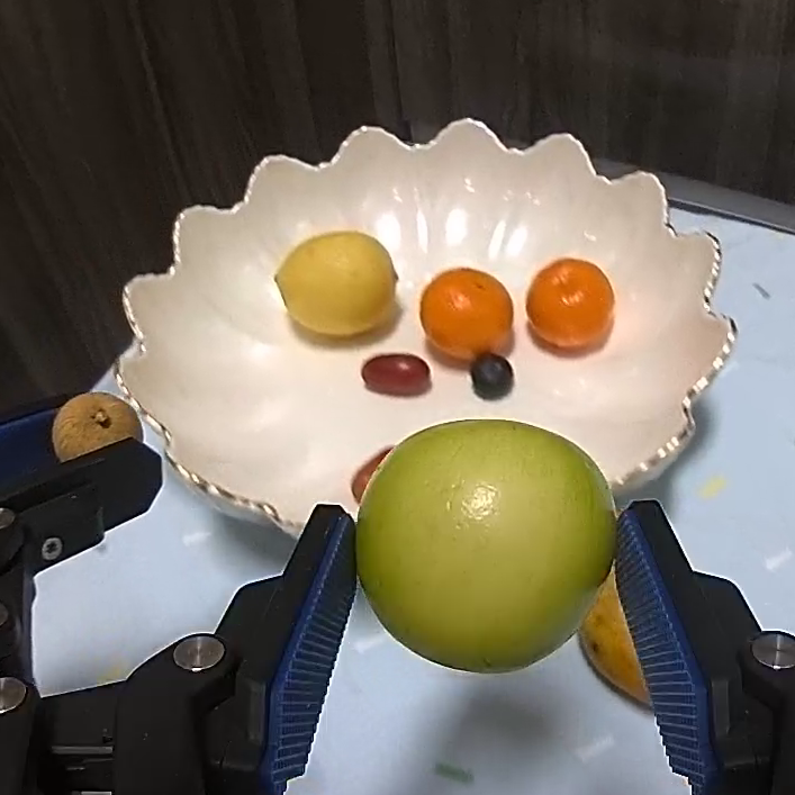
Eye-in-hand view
hey, quick one: if someone slid the green apple over to the bowl @ (206,340), would it be getting closer to the camera or farther from it?
farther
In this photo, which way must the bowl @ (206,340) travel vertically to reach the green apple: up or down?
down
In the photo, does the green apple lie right or left of the bowl @ (206,340)?
right
Compared with 7cm, is the green apple narrower? Answer yes or no.
yes
